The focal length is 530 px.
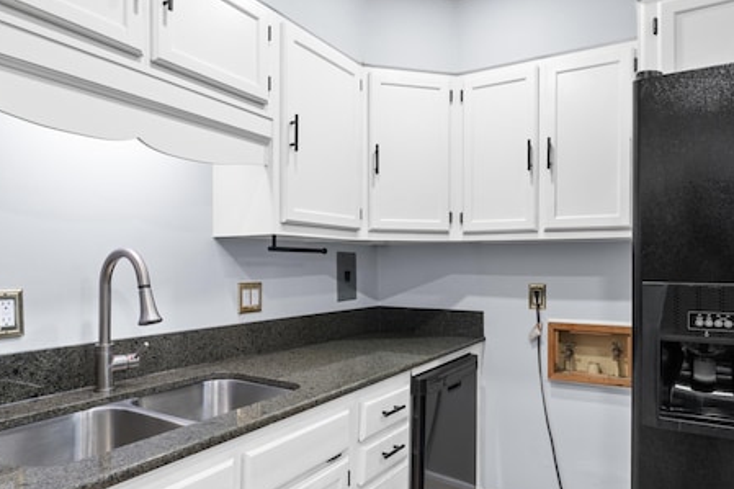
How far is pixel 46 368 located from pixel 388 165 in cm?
151

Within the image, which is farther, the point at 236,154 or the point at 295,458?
the point at 236,154

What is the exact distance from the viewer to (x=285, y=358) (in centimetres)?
210

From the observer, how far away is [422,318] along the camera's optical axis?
9.33 feet

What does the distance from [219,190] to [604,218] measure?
1.53 metres

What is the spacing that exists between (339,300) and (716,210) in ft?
5.85

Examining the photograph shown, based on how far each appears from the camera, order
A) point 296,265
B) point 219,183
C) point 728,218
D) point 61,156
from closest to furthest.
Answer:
point 728,218 < point 61,156 < point 219,183 < point 296,265

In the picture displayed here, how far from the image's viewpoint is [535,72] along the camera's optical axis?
2.35 metres

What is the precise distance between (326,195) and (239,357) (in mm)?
729

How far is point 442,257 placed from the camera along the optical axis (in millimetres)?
2818

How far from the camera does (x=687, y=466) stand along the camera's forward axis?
132 cm

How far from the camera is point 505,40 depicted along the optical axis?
252cm

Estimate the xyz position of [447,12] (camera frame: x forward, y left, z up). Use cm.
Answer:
(267, -40, 113)

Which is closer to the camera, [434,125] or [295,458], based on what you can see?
[295,458]

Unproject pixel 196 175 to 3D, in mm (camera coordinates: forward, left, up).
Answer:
(2011, 621, 248)

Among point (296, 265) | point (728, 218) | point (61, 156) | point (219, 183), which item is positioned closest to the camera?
point (728, 218)

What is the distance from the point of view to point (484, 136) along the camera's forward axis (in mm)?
2447

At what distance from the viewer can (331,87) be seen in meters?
2.21

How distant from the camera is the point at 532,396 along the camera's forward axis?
2537 millimetres

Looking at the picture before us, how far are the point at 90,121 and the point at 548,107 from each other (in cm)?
176

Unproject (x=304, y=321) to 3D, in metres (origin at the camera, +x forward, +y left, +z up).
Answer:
(2.46, 0.28, -0.36)

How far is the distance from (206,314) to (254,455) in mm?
841

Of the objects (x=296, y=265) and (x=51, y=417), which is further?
(x=296, y=265)
